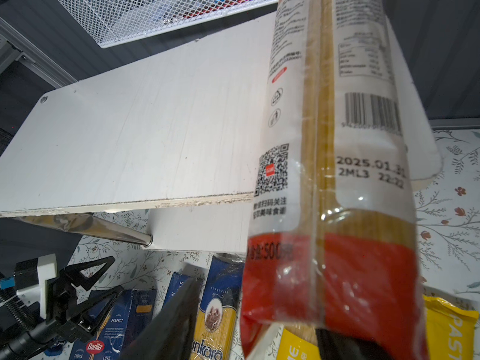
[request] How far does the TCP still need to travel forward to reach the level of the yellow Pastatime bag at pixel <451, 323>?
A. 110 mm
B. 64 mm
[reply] A
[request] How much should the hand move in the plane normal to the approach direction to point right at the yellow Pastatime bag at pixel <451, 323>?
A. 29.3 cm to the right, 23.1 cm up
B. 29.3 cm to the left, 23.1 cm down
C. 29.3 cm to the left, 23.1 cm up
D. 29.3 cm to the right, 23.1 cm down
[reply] D
